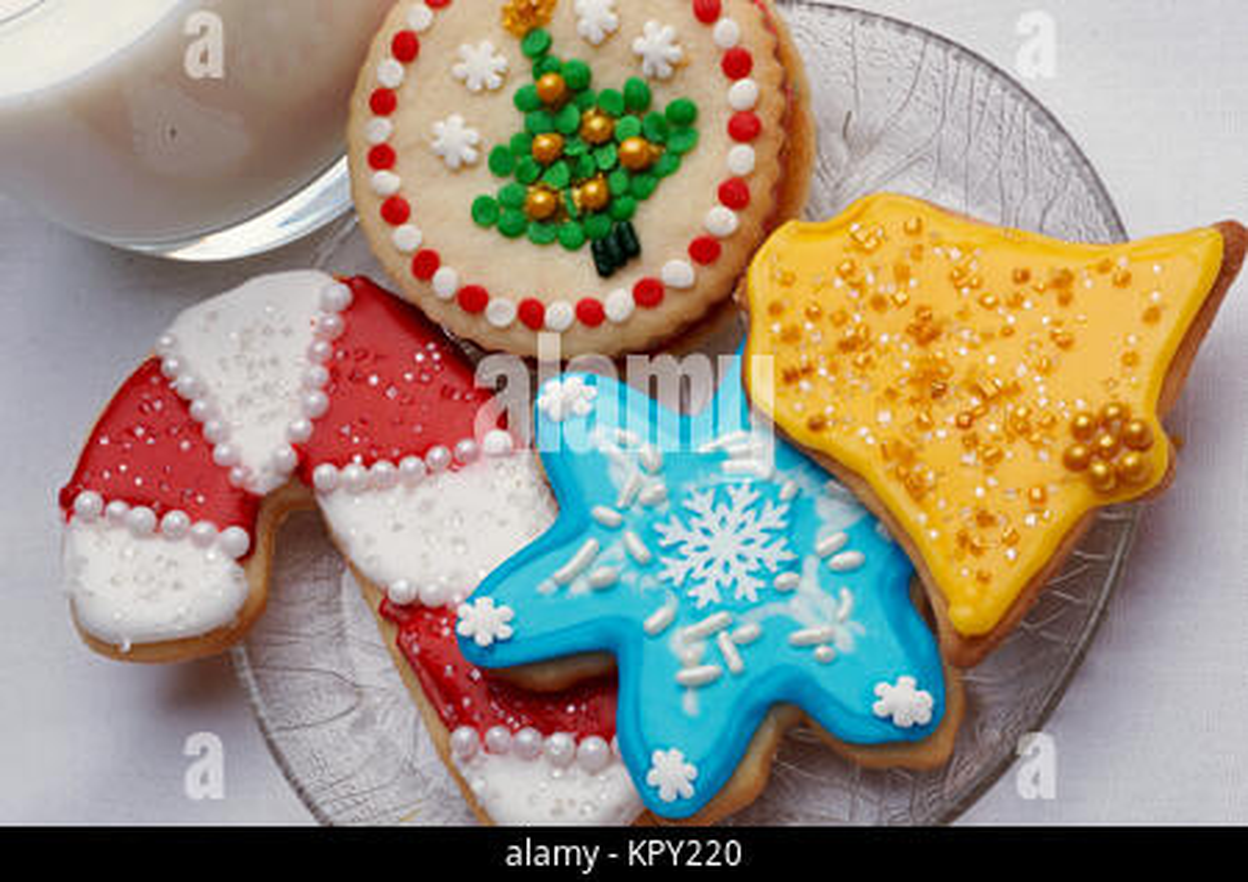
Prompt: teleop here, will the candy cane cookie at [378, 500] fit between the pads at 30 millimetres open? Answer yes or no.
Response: no

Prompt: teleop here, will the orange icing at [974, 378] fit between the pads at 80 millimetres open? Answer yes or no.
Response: yes

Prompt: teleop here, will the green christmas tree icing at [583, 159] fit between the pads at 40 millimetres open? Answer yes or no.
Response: yes

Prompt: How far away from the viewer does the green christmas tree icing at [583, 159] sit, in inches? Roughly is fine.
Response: Depth: 12 inches.

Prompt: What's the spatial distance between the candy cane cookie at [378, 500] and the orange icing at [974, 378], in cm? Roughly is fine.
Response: I'd say 9 centimetres.

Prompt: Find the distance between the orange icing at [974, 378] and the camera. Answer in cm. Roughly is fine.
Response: I'd estimate 29 centimetres.

